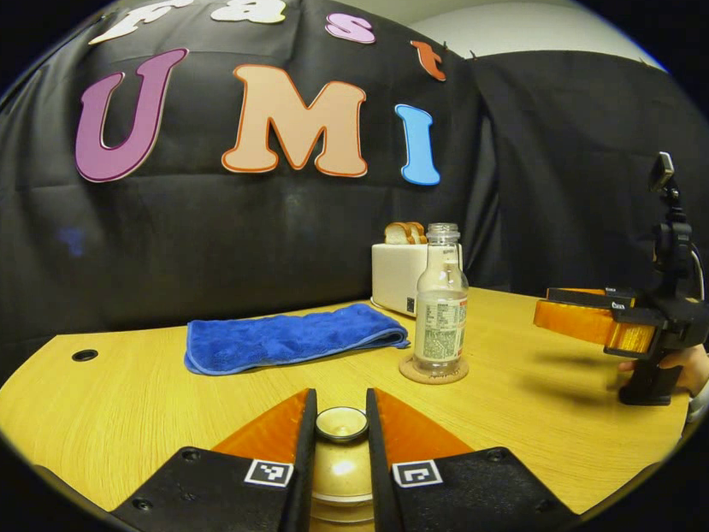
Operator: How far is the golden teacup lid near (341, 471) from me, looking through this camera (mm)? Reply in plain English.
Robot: I'd say 92 mm.
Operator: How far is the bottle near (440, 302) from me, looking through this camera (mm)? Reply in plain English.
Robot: I'd say 265 mm.
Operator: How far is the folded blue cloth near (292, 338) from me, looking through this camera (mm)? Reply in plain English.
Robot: I'd say 363 mm.
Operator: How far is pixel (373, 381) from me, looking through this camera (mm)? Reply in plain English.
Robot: I'd say 279 mm.
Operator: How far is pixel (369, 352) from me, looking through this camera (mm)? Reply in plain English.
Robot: I'd say 359 mm.
